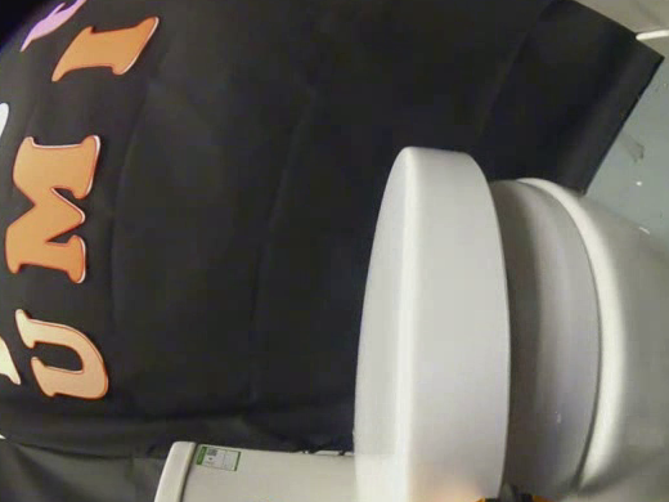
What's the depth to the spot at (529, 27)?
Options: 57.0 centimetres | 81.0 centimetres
81.0 centimetres
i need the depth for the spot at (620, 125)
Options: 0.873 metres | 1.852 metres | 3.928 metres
0.873 metres
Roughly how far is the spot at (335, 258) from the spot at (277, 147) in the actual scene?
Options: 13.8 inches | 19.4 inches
13.8 inches
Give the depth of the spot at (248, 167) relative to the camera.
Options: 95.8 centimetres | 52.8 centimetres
95.8 centimetres
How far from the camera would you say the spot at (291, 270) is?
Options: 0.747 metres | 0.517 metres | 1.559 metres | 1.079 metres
1.079 metres
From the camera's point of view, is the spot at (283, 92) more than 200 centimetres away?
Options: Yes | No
No
